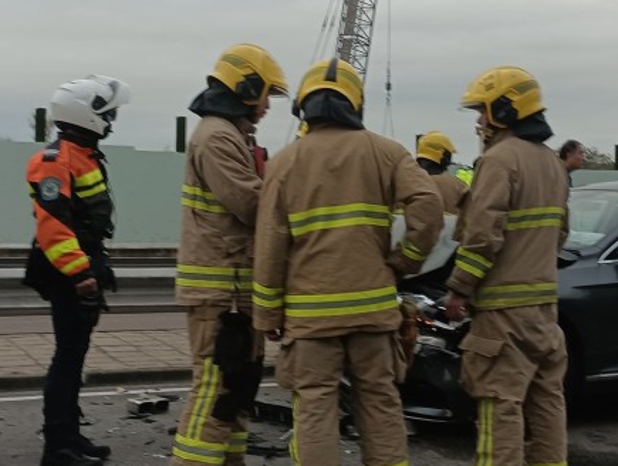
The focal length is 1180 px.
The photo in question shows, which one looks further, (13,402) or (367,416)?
(13,402)

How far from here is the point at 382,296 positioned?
16.5 feet

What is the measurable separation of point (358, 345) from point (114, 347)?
214 inches

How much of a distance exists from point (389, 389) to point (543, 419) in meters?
0.89

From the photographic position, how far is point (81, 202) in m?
6.14

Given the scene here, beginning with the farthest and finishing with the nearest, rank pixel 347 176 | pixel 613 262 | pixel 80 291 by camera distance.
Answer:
1. pixel 613 262
2. pixel 80 291
3. pixel 347 176

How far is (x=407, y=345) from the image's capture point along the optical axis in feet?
17.7

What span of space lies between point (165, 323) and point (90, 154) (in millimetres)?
6396

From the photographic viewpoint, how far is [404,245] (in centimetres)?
518

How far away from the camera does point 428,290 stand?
7.20 metres

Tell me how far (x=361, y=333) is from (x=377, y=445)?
50cm

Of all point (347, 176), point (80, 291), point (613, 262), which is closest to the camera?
point (347, 176)

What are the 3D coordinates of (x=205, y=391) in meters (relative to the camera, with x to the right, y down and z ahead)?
(-0.45, 0.70, 5.34)

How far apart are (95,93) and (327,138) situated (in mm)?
1597

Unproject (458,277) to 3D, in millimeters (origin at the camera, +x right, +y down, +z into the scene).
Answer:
(691, 209, 5456)

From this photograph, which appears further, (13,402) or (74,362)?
(13,402)

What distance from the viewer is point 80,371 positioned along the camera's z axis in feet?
20.8

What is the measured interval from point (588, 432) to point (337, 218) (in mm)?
3049

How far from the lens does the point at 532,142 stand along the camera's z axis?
5.62 metres

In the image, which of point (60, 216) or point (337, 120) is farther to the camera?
point (60, 216)

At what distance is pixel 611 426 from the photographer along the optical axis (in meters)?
7.41

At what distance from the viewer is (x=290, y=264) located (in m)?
5.12

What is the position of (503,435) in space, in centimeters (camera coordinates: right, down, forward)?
(89, 93, 540)
